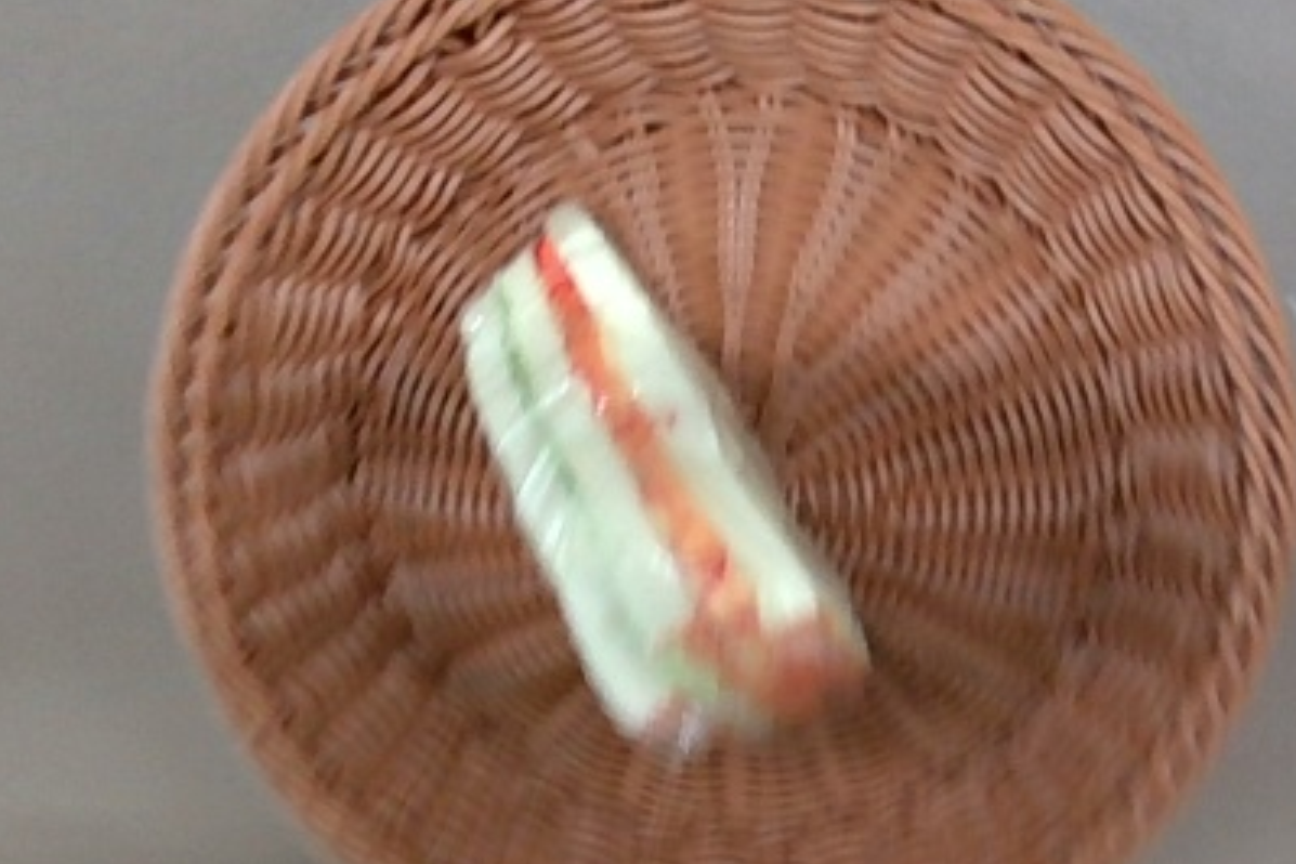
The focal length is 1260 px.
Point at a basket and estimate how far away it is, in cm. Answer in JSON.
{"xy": [1138, 290], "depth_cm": 32.7}
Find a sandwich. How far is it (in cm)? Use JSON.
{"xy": [657, 479], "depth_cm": 27.5}
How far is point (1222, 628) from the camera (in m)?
0.332
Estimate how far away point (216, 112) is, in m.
0.346
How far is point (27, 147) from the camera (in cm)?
34.9
